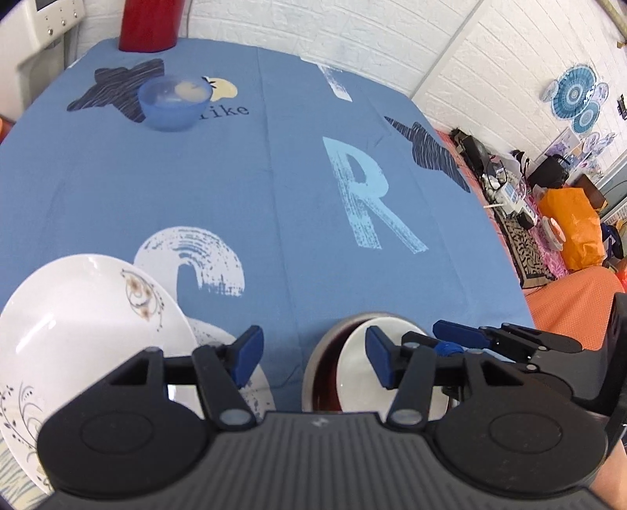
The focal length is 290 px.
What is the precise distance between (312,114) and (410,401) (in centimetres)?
48.6

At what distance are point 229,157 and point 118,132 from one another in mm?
159

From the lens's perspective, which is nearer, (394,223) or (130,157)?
(130,157)

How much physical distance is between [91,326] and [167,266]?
8.9 cm

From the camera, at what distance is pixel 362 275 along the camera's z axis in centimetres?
31.6

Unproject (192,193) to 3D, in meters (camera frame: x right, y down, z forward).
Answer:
(-0.138, -0.071, 0.280)

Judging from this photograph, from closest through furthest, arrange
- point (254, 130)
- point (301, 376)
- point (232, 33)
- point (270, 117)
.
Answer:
point (301, 376)
point (254, 130)
point (270, 117)
point (232, 33)

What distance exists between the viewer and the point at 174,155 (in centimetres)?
29.4

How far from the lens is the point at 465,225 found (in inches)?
18.57

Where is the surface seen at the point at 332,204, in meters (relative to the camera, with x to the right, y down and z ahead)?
(0.011, -0.069, 0.355)

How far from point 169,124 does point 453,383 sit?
0.38m

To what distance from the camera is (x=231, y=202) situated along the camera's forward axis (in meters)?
0.29

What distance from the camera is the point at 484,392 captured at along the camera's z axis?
63mm

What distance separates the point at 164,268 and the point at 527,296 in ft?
3.10

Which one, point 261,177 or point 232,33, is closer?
point 261,177

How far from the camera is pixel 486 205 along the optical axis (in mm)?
751

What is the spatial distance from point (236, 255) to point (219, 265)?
0.064 feet

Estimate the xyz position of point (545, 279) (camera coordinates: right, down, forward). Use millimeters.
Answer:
(701, 58, 729)

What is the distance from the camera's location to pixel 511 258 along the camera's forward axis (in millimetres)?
677

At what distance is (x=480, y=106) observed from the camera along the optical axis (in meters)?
0.82

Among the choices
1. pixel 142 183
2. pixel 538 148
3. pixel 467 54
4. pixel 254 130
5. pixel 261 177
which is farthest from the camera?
pixel 538 148

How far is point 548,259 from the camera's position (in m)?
0.82

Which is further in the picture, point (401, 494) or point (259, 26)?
point (259, 26)
